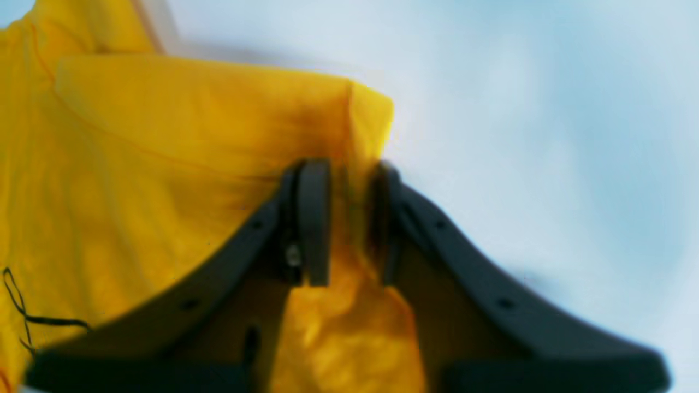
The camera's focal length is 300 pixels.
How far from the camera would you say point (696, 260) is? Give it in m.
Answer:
Somewhere near 0.122 m.
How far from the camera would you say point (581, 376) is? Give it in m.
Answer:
Somewhere near 0.040 m.
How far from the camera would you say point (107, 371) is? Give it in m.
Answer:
Somewhere near 0.041 m.
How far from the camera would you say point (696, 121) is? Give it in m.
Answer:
Somewhere near 0.118 m.
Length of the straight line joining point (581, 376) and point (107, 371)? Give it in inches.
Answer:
Roughly 2.5 in.
